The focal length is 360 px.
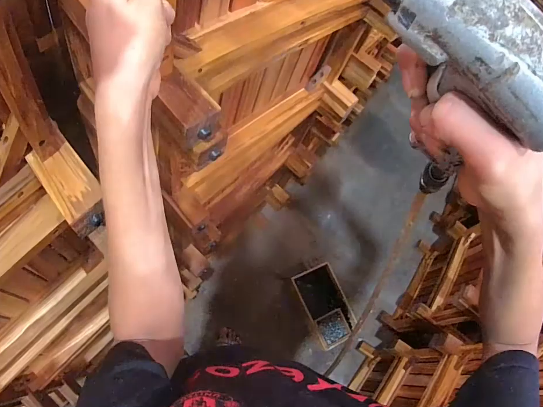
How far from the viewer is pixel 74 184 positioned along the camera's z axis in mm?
286

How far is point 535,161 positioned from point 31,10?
997mm

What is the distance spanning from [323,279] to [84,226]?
1.345 m

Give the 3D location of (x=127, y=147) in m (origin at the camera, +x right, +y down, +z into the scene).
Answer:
(-0.096, -0.036, 0.223)

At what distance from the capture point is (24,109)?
0.221m

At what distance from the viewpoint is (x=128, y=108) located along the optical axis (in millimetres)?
207

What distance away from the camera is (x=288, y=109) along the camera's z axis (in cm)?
78.5

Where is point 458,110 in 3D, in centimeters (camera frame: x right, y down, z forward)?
(8.5, -4.0, 14.1)

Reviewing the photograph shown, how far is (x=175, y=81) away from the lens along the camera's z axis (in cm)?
35.4

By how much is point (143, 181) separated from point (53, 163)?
0.116 m

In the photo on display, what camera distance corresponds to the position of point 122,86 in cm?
20.1

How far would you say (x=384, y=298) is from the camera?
1.638 metres

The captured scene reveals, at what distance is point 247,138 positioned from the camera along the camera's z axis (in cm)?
71.7

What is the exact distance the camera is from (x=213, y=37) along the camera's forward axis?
1.332 feet

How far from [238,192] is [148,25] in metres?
0.842

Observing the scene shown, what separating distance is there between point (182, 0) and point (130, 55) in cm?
19.0

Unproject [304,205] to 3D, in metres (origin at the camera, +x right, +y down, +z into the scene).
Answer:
(0.164, 0.012, 1.765)
